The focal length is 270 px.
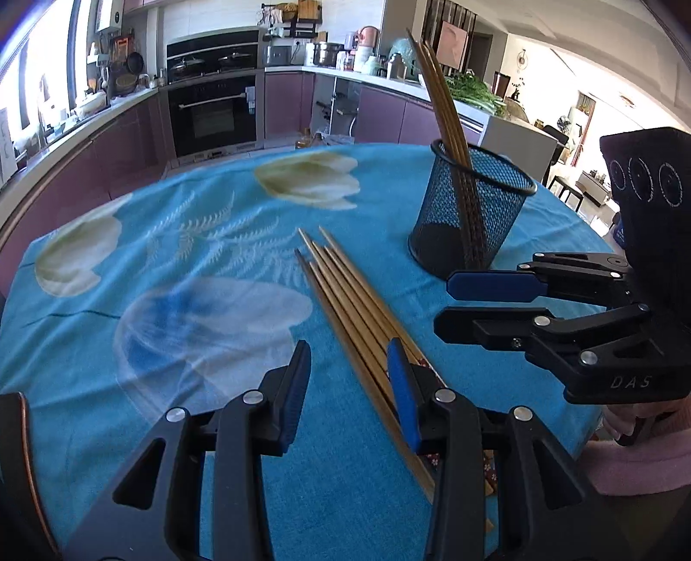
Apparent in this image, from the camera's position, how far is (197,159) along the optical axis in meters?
1.92

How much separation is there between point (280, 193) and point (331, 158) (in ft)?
0.32

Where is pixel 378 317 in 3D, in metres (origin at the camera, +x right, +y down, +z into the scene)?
(0.020, 0.026, 0.177)

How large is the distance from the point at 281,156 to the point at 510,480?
36.2 centimetres

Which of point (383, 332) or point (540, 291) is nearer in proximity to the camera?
point (540, 291)

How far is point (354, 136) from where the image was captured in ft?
4.62

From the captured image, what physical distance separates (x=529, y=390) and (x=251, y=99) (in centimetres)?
245.3

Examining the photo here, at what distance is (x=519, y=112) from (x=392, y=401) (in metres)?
2.67

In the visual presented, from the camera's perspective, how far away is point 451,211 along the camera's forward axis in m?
0.18

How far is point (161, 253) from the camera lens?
19.1 centimetres

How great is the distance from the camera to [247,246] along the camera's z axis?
214mm

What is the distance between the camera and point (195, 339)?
5.88 inches

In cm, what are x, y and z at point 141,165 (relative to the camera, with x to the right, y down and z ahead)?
(-126.8, -69.4, 115.1)

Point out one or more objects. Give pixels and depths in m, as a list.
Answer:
- desk [129,241]: 0.195 m
- loose chopsticks [345,297]: 0.187 m

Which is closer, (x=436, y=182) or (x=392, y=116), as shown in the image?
(x=436, y=182)

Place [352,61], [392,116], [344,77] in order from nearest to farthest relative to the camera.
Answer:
1. [392,116]
2. [344,77]
3. [352,61]

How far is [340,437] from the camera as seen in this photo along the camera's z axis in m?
0.12

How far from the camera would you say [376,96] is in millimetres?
1080
